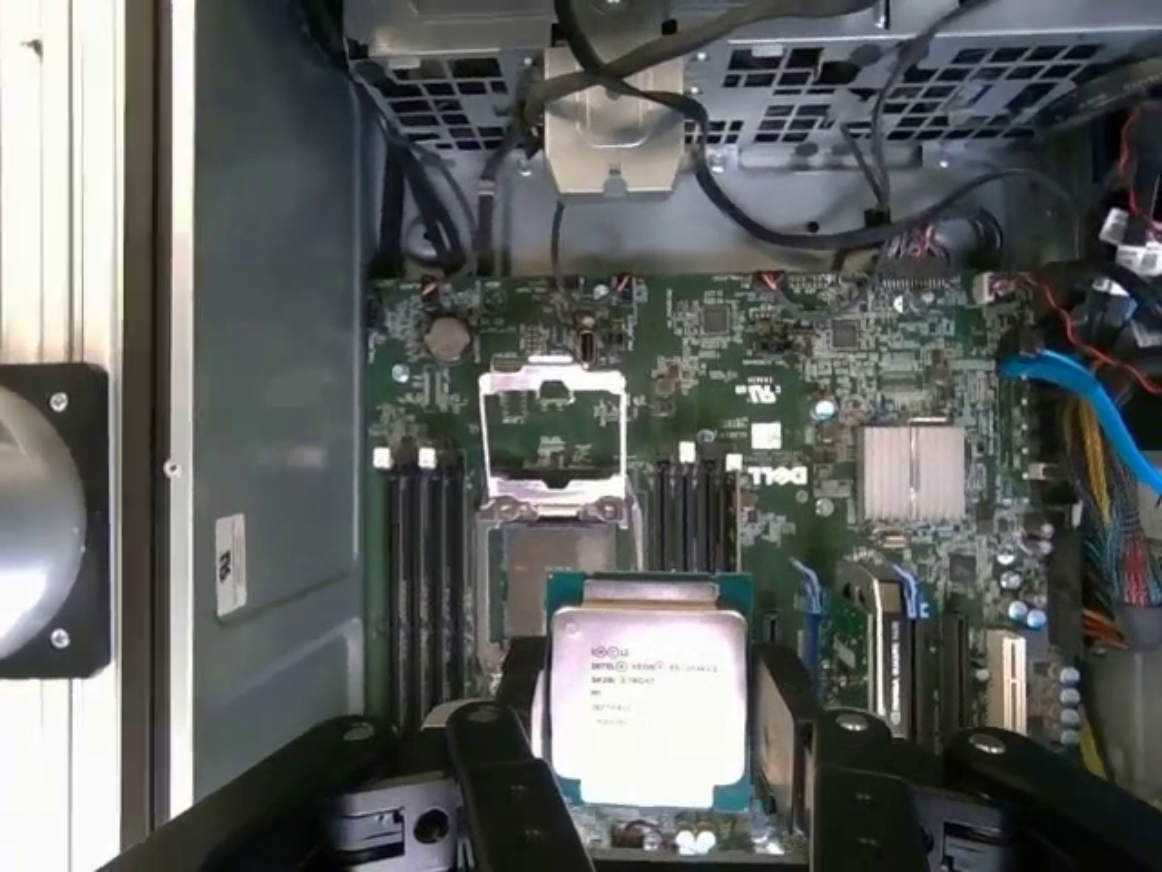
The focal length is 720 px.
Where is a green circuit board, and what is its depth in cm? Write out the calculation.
Position in the image: (759, 373)
Endpoints: (367, 507), (1032, 507)
Apparent size = 1032 - 367 = 665 px
Actual size ~ 30.2 cm
Depth = focal length * actual size / apparent size = 720 * 30.2 / 665 = 32.7 cm
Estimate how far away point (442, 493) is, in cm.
32.8
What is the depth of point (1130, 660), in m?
0.29
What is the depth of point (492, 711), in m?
0.11
